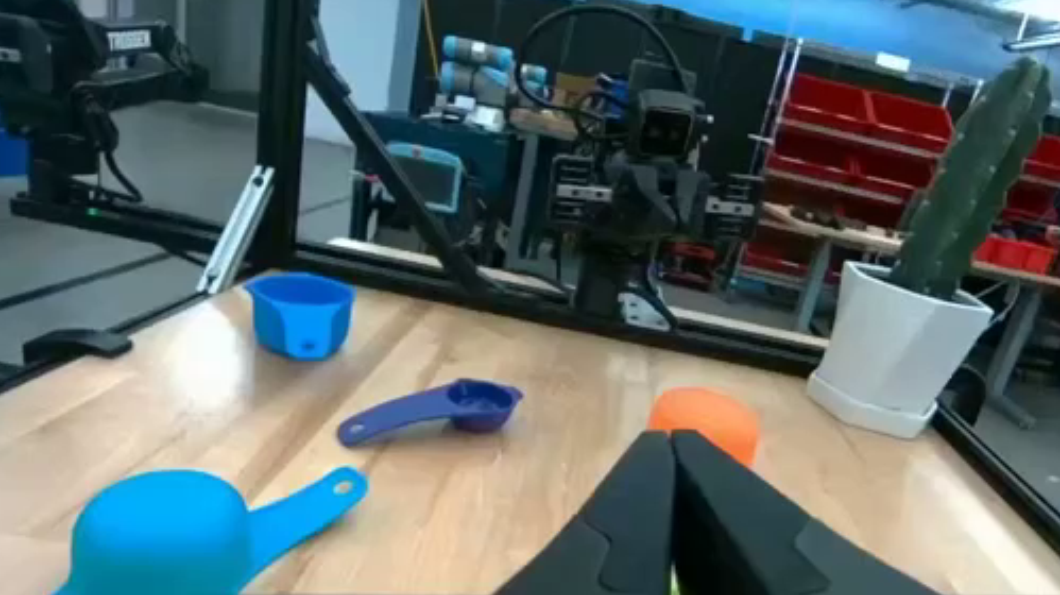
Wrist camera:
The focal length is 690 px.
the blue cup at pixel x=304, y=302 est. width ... 0.069 meters
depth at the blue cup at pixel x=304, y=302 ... 0.559 meters
